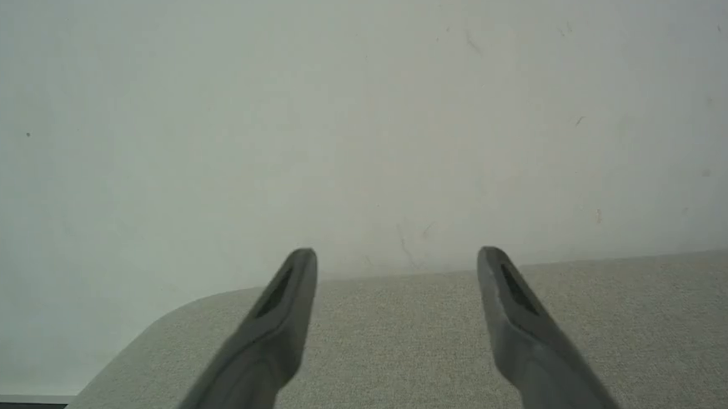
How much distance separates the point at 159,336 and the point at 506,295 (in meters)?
0.472

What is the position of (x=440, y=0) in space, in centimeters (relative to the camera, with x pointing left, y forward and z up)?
(-8.4, 44.3, 22.6)

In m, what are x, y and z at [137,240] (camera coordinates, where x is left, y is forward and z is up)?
(0.360, 0.697, -0.058)

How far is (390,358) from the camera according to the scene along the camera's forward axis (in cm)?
32.8

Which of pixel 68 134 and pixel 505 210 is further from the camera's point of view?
pixel 68 134

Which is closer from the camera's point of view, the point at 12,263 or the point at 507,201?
the point at 507,201

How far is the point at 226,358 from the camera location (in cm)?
7.7

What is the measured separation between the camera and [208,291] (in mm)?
718

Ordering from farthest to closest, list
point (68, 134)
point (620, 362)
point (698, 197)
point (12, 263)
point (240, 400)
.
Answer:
point (12, 263)
point (68, 134)
point (698, 197)
point (620, 362)
point (240, 400)

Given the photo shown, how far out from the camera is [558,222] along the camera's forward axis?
532 millimetres

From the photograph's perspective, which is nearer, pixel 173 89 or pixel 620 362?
pixel 620 362

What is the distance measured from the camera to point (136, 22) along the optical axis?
0.530 metres

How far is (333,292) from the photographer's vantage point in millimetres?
470

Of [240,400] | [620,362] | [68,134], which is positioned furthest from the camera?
[68,134]

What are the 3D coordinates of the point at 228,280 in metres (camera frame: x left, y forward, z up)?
(0.217, 0.697, -0.124)

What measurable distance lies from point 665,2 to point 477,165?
0.271 m

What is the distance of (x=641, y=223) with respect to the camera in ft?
1.661

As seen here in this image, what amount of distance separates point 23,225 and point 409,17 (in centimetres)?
71.5

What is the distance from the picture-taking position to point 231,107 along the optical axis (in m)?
0.556

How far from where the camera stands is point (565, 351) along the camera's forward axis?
6.6 cm

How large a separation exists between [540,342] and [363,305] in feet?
1.190

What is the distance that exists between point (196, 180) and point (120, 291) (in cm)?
29.6

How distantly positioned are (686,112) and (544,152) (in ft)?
0.552
